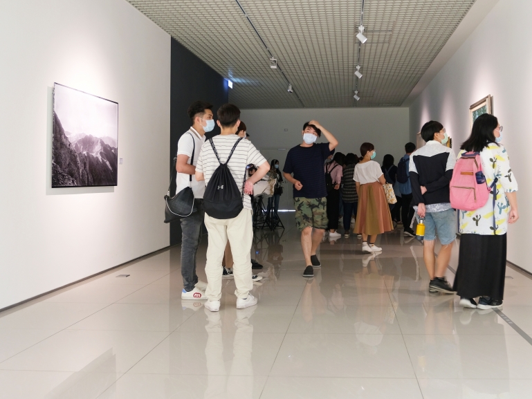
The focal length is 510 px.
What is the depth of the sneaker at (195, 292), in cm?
468.6
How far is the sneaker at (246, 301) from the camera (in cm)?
439.4
